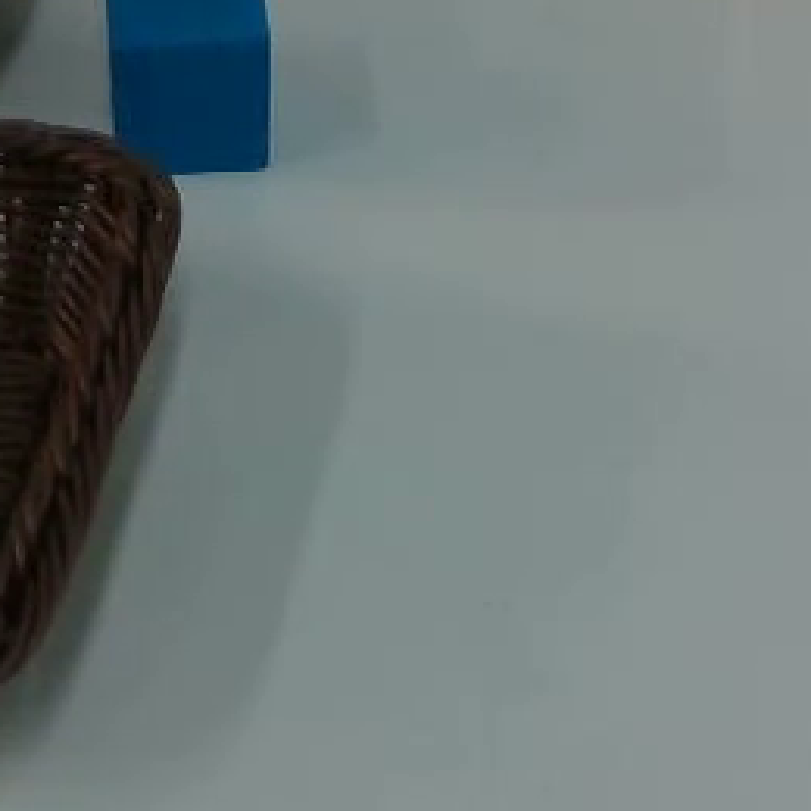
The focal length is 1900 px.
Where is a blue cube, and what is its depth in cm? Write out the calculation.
Position in the image: (188, 14)
Edges: (110, 66), (269, 56)
Span in pixels = √((269 − 110)² + (66 − 56)²) = 159 px
True span ≈ 4.8 cm
Distance from the camera = focal length × true span ÷ span in pixels = 1900 × 4.8 ÷ 159 = 57.4 cm
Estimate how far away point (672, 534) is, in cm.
50.7
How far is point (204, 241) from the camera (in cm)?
58.5
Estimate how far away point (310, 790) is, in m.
0.454
